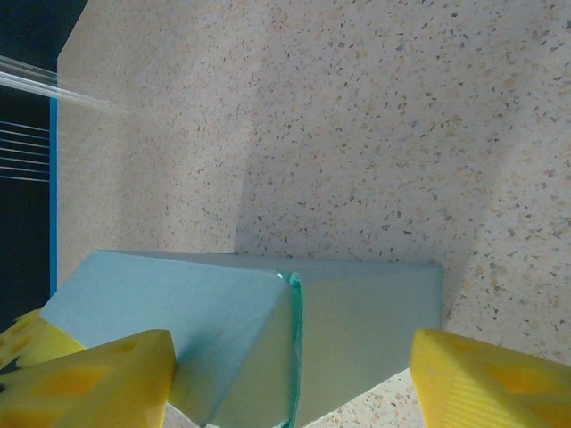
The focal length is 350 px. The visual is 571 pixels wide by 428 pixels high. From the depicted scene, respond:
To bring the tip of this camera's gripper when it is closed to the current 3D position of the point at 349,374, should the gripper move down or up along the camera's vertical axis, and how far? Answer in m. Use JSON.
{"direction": "down", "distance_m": 0.018}

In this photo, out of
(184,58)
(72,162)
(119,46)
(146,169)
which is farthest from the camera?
(72,162)

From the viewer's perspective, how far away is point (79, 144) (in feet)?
1.805

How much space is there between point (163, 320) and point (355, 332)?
6.4 cm

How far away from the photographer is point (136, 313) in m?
0.129

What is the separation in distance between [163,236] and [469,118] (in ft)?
0.939

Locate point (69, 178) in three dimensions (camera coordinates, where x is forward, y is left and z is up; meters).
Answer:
(0.582, 0.366, 0.065)

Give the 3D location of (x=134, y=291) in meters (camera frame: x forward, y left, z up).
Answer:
(0.142, 0.062, -0.030)

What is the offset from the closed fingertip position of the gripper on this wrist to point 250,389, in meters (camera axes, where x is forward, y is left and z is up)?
(-0.006, 0.011, -0.009)

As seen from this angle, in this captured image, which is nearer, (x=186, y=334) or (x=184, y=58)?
(x=186, y=334)

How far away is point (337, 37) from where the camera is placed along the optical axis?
0.694 ft

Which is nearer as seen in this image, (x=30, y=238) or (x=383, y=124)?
(x=383, y=124)

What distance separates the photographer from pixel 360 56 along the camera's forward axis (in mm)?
199

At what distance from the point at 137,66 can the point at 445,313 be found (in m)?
0.421

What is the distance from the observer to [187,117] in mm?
326

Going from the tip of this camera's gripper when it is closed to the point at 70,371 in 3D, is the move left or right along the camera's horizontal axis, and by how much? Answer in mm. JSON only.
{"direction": "left", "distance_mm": 46}

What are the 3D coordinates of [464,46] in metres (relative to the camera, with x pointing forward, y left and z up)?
(0.161, -0.083, 0.079)

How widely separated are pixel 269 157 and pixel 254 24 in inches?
4.29

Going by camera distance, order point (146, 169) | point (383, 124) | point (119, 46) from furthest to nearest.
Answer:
1. point (119, 46)
2. point (146, 169)
3. point (383, 124)

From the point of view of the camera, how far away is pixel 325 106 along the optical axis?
0.706ft

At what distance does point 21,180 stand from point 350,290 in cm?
78.0

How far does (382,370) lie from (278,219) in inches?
5.05

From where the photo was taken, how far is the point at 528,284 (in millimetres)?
139

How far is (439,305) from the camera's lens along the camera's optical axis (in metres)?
0.159

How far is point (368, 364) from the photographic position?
4.81 inches

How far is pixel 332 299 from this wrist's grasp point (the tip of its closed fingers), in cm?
2.2

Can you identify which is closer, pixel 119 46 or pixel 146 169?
pixel 146 169
